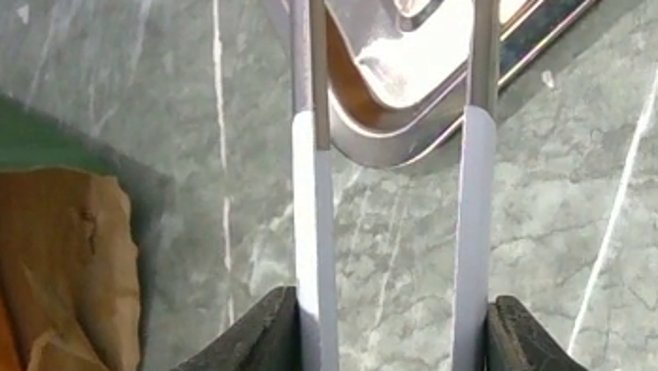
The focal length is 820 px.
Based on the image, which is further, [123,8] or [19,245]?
[19,245]

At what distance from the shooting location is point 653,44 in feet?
0.711

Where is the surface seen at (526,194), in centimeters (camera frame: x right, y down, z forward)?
(6.1, 0.3, 24.7)

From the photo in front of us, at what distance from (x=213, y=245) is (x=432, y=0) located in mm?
152

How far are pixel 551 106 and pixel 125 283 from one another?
0.232 meters

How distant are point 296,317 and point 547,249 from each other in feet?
0.420

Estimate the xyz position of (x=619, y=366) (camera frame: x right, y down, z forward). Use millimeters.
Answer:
(83, 52, 225)

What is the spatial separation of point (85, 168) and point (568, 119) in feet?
0.835

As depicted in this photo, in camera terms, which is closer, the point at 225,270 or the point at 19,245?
the point at 225,270

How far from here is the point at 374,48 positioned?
29.2 cm

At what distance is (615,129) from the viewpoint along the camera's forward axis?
22.5cm

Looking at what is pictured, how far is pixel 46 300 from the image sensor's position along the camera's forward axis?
0.453 meters

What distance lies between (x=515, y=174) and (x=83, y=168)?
0.776ft

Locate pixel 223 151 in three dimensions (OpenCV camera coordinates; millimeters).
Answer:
(-44, -14, 359)

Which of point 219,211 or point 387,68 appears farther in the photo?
point 219,211

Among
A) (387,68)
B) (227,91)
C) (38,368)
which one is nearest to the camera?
(387,68)

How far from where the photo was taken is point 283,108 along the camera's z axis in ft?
1.080

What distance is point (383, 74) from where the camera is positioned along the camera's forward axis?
289 millimetres

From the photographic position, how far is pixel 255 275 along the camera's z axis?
34.4 centimetres

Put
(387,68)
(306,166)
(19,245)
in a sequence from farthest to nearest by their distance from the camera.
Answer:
(19,245) → (387,68) → (306,166)

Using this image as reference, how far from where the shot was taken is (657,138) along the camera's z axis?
0.709 ft

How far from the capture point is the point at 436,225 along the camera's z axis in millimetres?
273

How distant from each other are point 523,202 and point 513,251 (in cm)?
1.6
